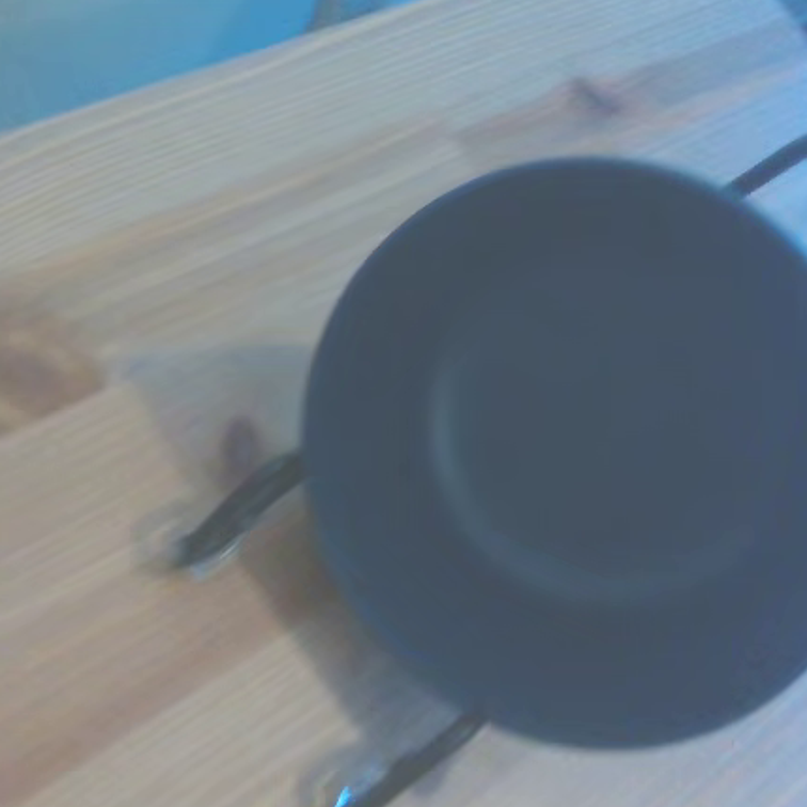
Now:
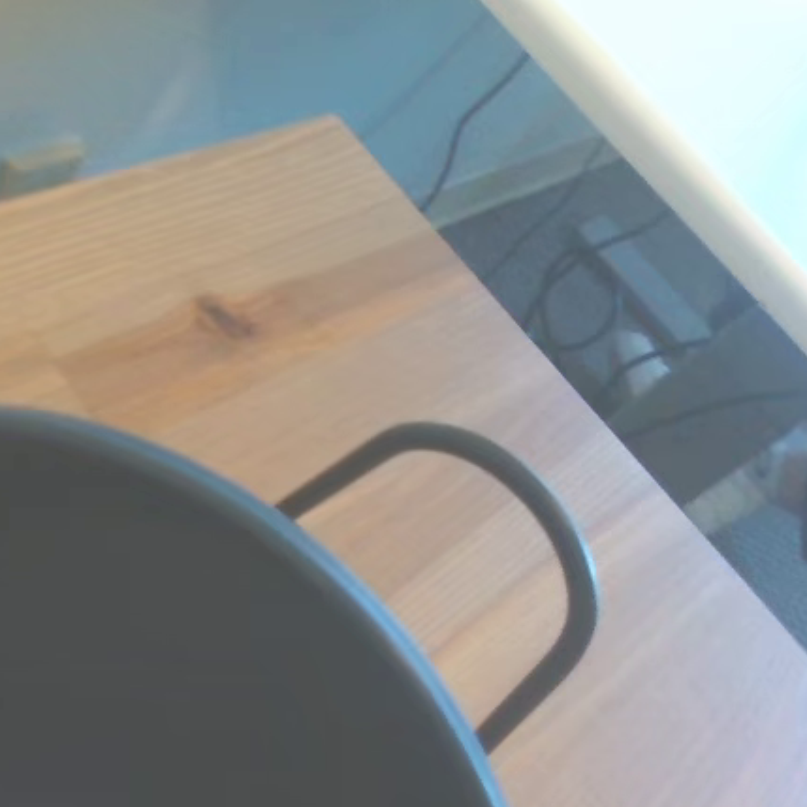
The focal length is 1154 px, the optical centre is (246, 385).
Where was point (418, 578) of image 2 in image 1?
hidden
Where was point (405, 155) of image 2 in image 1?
out of view
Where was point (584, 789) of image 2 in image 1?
out of view
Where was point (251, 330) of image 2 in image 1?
[616, 109]
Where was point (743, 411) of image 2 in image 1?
out of view
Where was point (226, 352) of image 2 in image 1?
[597, 127]
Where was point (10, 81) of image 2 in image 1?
out of view
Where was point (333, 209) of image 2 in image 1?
[693, 0]
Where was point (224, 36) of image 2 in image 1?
out of view
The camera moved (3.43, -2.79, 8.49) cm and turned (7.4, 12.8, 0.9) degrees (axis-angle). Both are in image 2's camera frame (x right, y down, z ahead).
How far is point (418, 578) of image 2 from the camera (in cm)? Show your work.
Same point in image 1: hidden, so can't triangulate
Estimated depth: about 34.1 cm
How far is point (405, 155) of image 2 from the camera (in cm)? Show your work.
Same point in image 1: out of view, so can't triangulate
Estimated depth: about 141.5 cm
